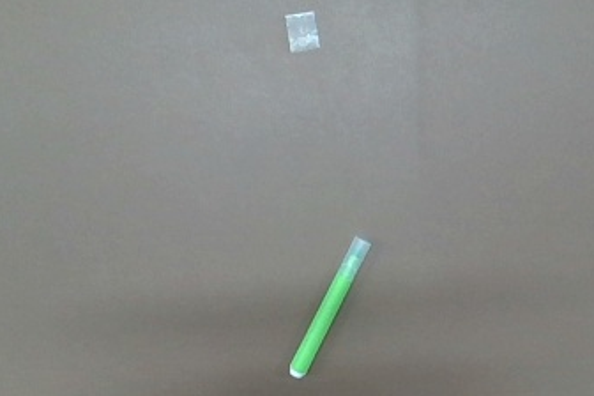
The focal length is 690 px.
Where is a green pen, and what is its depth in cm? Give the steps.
Pixel: (343, 280)
Edges: (293, 377), (363, 240)
Size in the image = sqrt((363 - 293)^2 + (377 - 240)^2) = 154 px
Actual size ≈ 13.2 cm
Distance = focal length * actual size / size in the image = 690 * 13.2 / 154 = 59.1 cm
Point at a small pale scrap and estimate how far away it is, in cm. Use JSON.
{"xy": [299, 23], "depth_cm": 55.3}
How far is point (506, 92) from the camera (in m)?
0.561
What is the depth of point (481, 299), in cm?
58.6
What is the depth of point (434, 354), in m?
0.593
